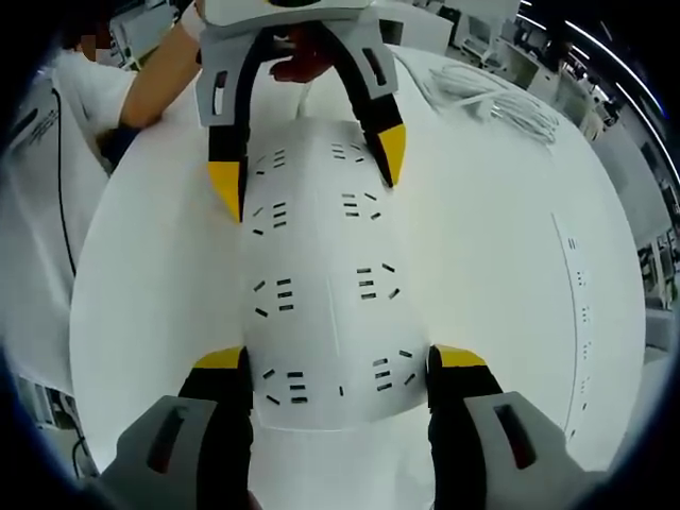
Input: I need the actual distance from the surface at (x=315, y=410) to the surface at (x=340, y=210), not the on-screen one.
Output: 0.105 meters
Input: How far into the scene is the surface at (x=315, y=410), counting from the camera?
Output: 0.087 meters.
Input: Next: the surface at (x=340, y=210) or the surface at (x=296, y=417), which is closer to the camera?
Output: I'd say the surface at (x=296, y=417).
